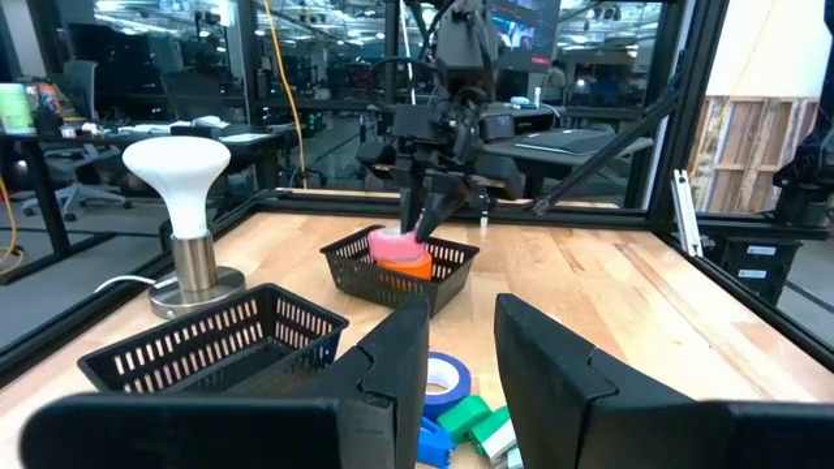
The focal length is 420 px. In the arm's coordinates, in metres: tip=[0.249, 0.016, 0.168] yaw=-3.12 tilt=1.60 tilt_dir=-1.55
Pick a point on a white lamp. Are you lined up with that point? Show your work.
White lamp: pixel (177, 163)
Where the gripper would land if it went straight down: below the image
Error right in the image ≈ -0.241 m
Error up in the image ≈ 0.300 m
Image right, in the arm's axes = (cos(yaw), sin(yaw)) = (cos(-3.12), sin(-3.12)) = (-1.000, -0.022)
Image up, in the arm's axes = (-sin(yaw), cos(yaw)) = (0.022, -1.000)
Move = error right × image right + error up × image up = -0.241 × (-1.000, -0.022) + 0.300 × (0.022, -1.000) = (0.248, -0.295) m
Goal = tip + move = (0.249, 0.016) + (0.248, -0.295) = (0.497, -0.279) m
Length of the move = √(0.248² + (-0.295)²) = 0.385 m
Lined up (within 0.02 m)? 0.385 ≥ 0.02, so no
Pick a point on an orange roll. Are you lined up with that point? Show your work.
Orange roll: pixel (418, 267)
Where the gripper would land if it went straight down: below the image
Error right in the image ≈ -0.008 m
Error up in the image ≈ 0.336 m
Image right, in the arm's axes = (cos(yaw), sin(yaw)) = (cos(-3.12), sin(-3.12)) = (-1.000, -0.022)
Image up, in the arm's axes = (-sin(yaw), cos(yaw)) = (0.022, -1.000)
Move = error right × image right + error up × image up = -0.008 × (-1.000, -0.022) + 0.336 × (0.022, -1.000) = (0.015, -0.336) m
Goal = tip + move = (0.249, 0.016) + (0.015, -0.336) = (0.264, -0.320) m
Length of the move = √(0.015² + (-0.336)²) = 0.336 m
Lined up (within 0.02 m)? 0.336 ≥ 0.02, so no
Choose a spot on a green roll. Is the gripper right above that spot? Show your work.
Green roll: pixel (464, 416)
Where the gripper would land if it went straight down: below the image
Error right in the image ≈ 0.028 m
Error up in the image ≈ 0.145 m
Image right, in the arm's axes = (cos(yaw), sin(yaw)) = (cos(-3.12), sin(-3.12)) = (-1.000, -0.022)
Image up, in the arm's axes = (-sin(yaw), cos(yaw)) = (0.022, -1.000)
Move = error right × image right + error up × image up = 0.028 × (-1.000, -0.022) + 0.145 × (0.022, -1.000) = (-0.025, -0.146) m
Goal = tip + move = (0.249, 0.016) + (-0.025, -0.146) = (0.224, -0.130) m
Length of the move = √((-0.025)² + (-0.146)²) = 0.148 m
Lined up (within 0.02 m)? 0.148 ≥ 0.02, so no
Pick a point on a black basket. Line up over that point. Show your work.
Black basket: pixel (248, 347)
Where the gripper would land if it went straight down: below the image
Error right in the image ≈ -0.163 m
Error up in the image ≈ 0.238 m
Image right, in the arm's axes = (cos(yaw), sin(yaw)) = (cos(-3.12), sin(-3.12)) = (-1.000, -0.022)
Image up, in the arm's axes = (-sin(yaw), cos(yaw)) = (0.022, -1.000)
Move = error right × image right + error up × image up = -0.163 × (-1.000, -0.022) + 0.238 × (0.022, -1.000) = (0.168, -0.234) m
Goal = tip + move = (0.249, 0.016) + (0.168, -0.234) = (0.417, -0.218) m
Length of the move = √(0.168² + (-0.234)²) = 0.288 m
Lined up before the move (within 0.02 m)? 0.288 ≥ 0.02, so no
